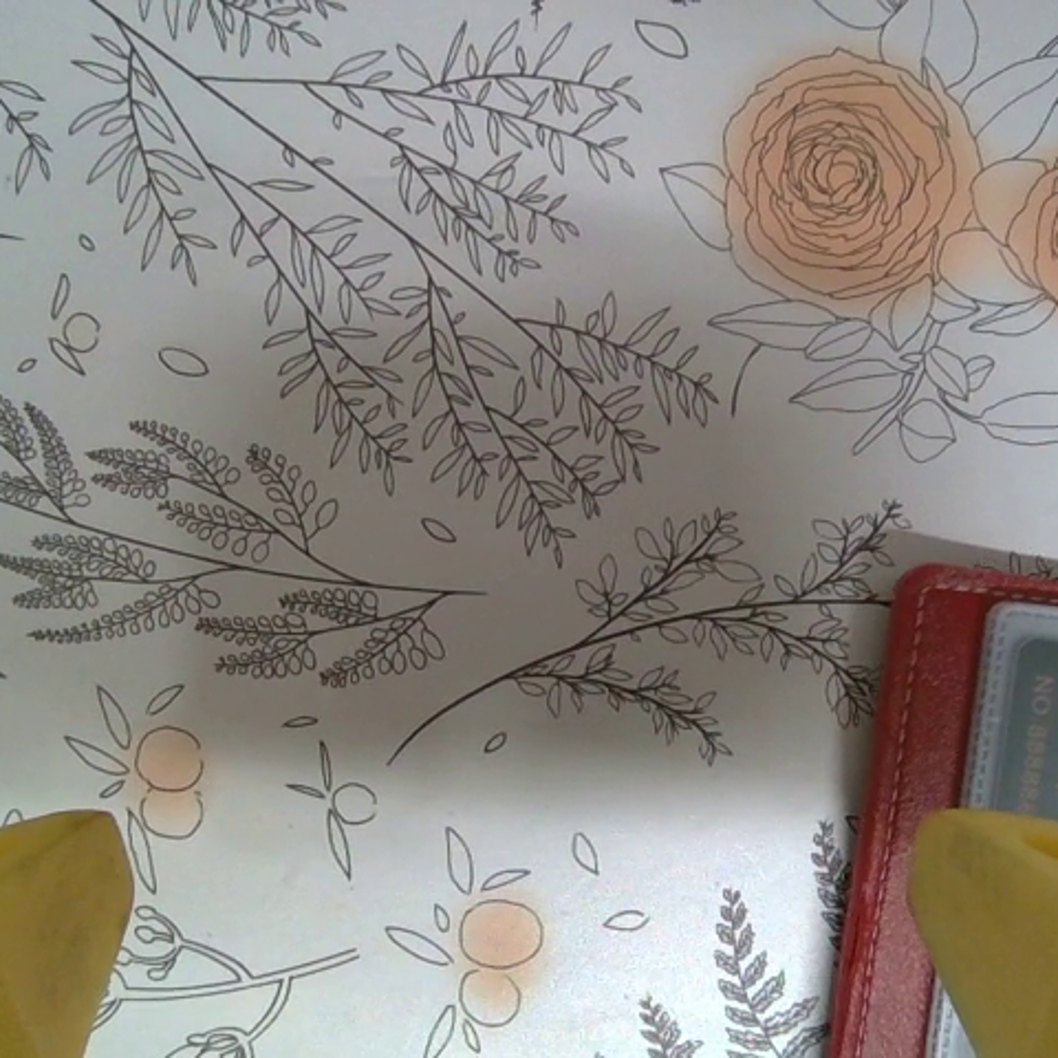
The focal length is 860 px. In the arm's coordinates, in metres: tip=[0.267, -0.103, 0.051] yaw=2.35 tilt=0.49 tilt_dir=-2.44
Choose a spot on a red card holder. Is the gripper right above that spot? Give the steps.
Red card holder: at (940, 611)
Going straight down, the gripper lands at: (538, 761)
Gap right in the image ≈ 0.060 m
Gap up in the image ≈ 0.022 m
Image right, in the arm's axes = (cos(yaw), sin(yaw)) = (cos(2.35), sin(2.35)) = (-0.703, 0.711)
Image up, in the arm's axes = (-sin(yaw), cos(yaw)) = (-0.711, -0.703)
Move = gap right × image right + gap up × image up = 0.060 × (-0.703, 0.711) + 0.022 × (-0.711, -0.703) = (-0.058, 0.027) m
New position = tip + move = (0.267, -0.103) + (-0.058, 0.027) = (0.209, -0.076) m
Length of the move = √((-0.058)² + 0.027²) = 0.064 m
Lined up (within 0.02 m)? 0.064 ≥ 0.02, so no
